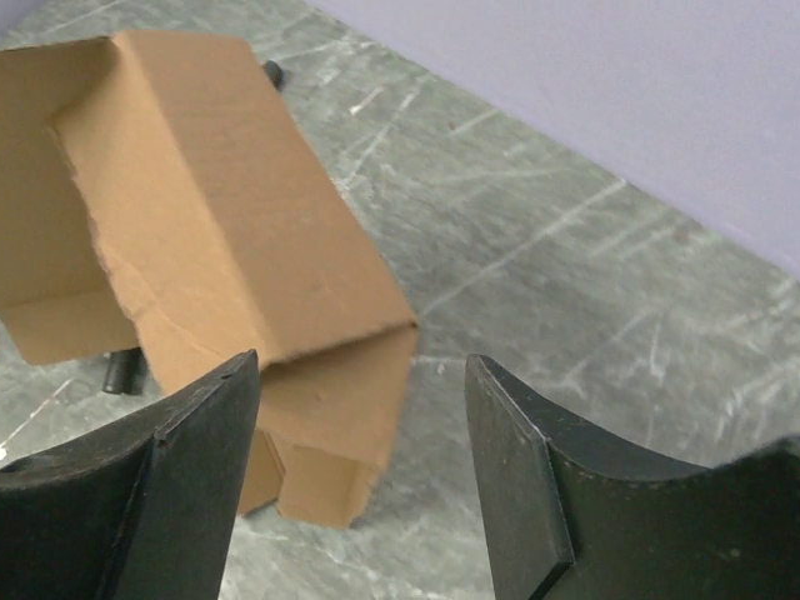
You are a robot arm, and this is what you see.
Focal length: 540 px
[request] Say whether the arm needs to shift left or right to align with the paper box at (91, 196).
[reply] Pretty sure it's left.
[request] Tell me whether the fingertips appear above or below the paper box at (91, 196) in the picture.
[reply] The fingertips appear below the paper box at (91, 196) in the picture.
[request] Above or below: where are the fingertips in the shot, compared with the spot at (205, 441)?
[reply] The fingertips appear above the spot at (205, 441) in the shot.
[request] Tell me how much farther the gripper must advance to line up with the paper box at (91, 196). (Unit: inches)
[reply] 4.4 in ahead.
